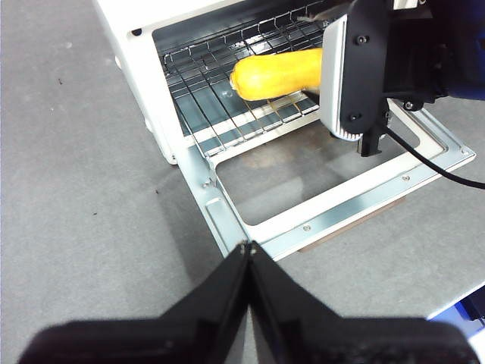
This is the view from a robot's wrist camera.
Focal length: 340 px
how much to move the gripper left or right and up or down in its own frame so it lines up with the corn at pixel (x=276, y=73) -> right: 26 mm; up: 53 mm
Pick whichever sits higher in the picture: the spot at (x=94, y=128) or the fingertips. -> the spot at (x=94, y=128)
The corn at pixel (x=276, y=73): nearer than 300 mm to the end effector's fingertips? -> yes
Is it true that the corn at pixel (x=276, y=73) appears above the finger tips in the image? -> yes
